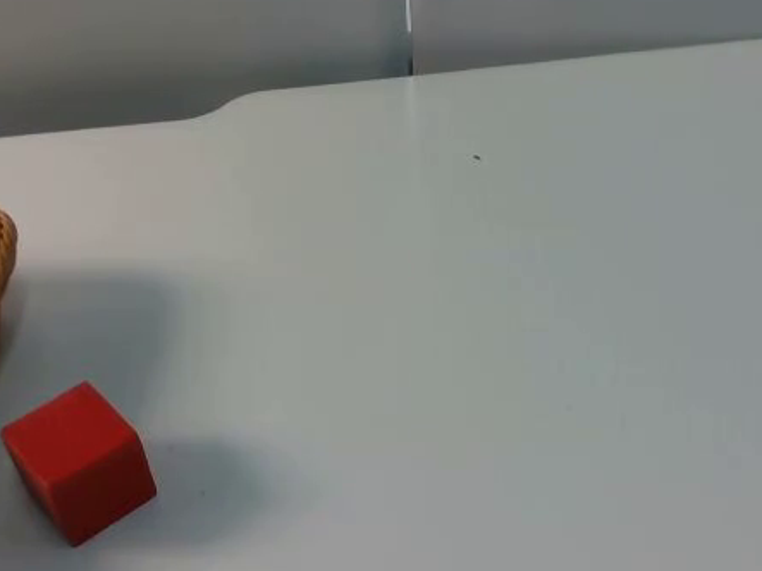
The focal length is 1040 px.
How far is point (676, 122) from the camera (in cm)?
75.1
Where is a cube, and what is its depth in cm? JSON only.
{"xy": [79, 458], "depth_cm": 49.6}
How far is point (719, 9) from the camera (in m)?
0.814
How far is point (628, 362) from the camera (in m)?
0.589
